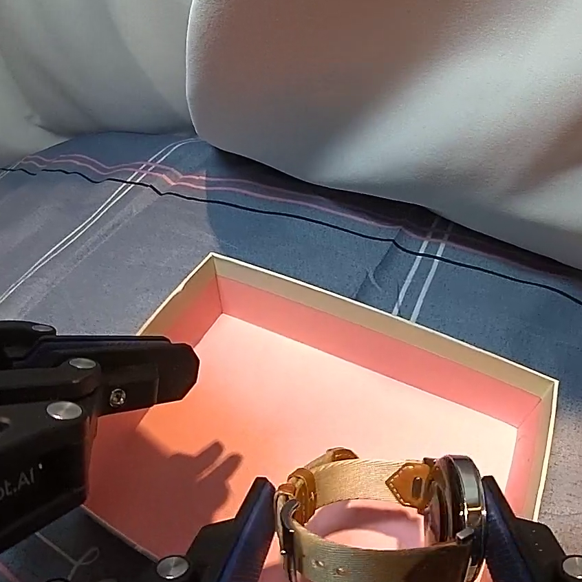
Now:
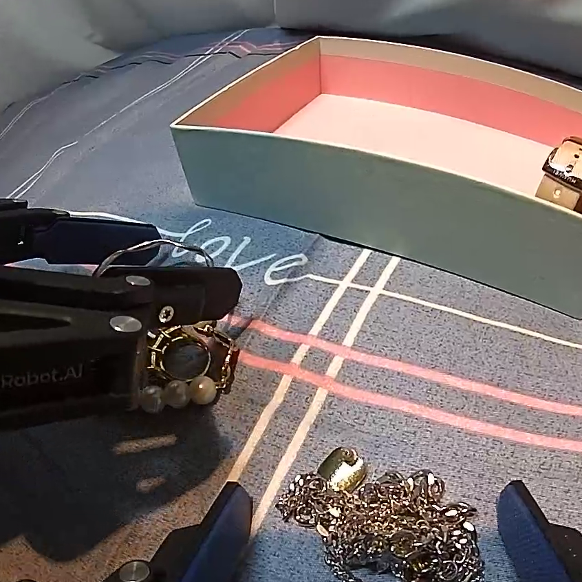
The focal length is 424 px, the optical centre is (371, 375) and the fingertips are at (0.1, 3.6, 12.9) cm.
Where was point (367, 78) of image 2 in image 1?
[271, 313]
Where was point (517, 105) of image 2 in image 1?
[443, 372]
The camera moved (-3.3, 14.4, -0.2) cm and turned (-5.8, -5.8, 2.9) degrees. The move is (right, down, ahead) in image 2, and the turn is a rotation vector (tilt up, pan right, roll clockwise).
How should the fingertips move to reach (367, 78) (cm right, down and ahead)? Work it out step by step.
Match in image 1: (271, 313)
Lens distortion: too large to triangulate
Estimated depth ≈ 23.8 cm
Right of the camera ≈ -0.3 cm
Down from the camera ≈ -20.3 cm
Offset = (right, down, depth) − fingertips = (-0.3, -20.3, 23.8) − (0.1, 3.6, 12.9) = (-0.4, -23.9, 10.9) cm
Between the fingers? no
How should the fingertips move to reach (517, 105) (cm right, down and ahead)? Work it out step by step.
Match in image 1: (443, 372)
Lens distortion: too large to triangulate
Estimated depth ≈ 21.7 cm
Right of the camera ≈ 9.3 cm
Down from the camera ≈ -17.1 cm
Offset = (right, down, depth) − fingertips = (9.3, -17.1, 21.7) − (0.1, 3.6, 12.9) = (9.2, -20.7, 8.8) cm
Between the fingers? no
